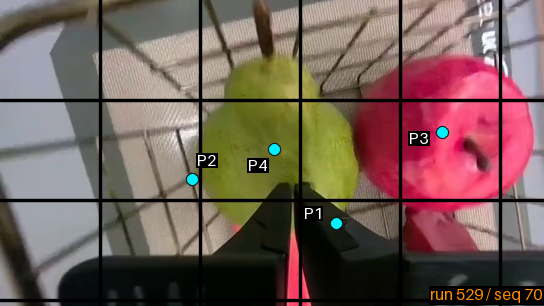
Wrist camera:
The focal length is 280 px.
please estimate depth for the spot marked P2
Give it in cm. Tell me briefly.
Approximately 19 cm.
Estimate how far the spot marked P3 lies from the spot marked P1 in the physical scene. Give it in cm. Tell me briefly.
Around 8 cm, point to point.
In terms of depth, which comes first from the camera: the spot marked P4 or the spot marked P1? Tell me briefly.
Closer: the spot marked P1
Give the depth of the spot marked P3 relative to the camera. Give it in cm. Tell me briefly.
12 cm.
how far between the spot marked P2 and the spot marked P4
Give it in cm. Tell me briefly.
Somewhere around 9 cm.
